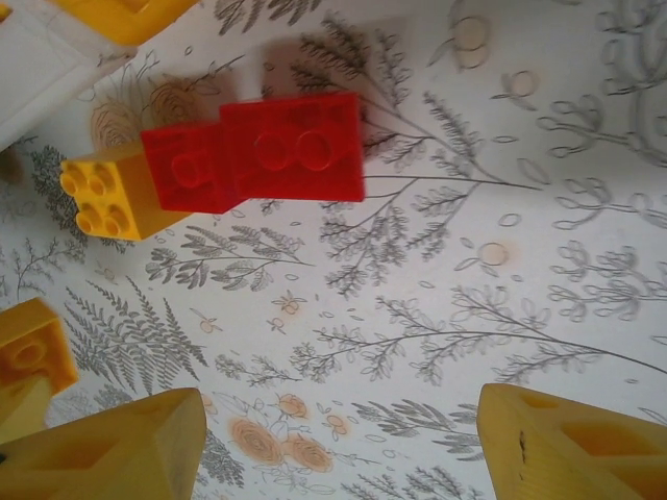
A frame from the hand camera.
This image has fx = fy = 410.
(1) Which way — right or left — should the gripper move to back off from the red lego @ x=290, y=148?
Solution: Right
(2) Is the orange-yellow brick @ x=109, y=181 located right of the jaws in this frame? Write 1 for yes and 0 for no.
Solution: 0
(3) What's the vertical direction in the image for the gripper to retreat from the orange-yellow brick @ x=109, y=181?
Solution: Down
